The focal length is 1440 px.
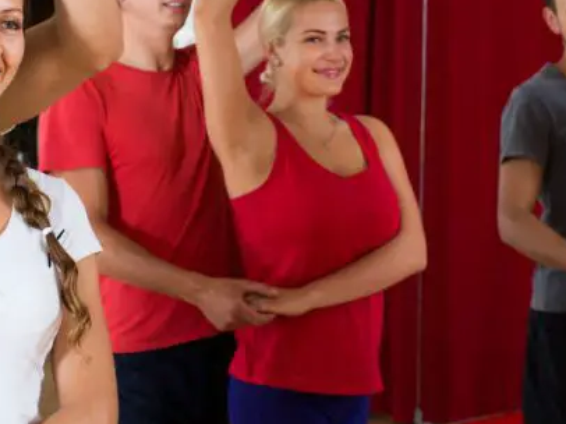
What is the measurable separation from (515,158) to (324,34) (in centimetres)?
87

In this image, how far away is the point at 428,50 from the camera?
4.84 metres

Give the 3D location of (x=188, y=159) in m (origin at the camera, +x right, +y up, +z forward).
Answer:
(-0.21, 0.12, 3.20)

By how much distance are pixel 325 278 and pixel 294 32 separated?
53 centimetres

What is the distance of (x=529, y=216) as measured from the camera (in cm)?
364

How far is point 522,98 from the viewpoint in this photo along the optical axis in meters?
3.73

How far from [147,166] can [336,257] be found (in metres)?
0.49

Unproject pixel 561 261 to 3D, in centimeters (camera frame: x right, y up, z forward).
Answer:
(68, -12, 354)

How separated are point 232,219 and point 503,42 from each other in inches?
80.2

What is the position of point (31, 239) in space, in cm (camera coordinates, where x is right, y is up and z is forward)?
(-31, -3, 173)

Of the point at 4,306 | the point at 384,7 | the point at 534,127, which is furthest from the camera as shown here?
the point at 384,7

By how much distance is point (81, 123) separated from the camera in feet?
10.3

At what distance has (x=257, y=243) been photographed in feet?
9.68

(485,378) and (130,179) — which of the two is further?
(485,378)

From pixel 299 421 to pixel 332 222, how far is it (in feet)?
1.35

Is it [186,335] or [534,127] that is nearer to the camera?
[186,335]

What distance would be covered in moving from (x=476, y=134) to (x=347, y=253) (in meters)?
2.15

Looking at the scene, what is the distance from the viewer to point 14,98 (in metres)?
2.08

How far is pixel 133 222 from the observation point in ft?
10.3

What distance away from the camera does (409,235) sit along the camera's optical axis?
3015mm

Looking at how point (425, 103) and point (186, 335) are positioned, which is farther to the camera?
point (425, 103)

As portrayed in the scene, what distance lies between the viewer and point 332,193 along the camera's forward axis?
290 centimetres

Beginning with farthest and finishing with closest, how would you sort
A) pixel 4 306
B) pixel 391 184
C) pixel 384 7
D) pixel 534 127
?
pixel 384 7 > pixel 534 127 > pixel 391 184 > pixel 4 306
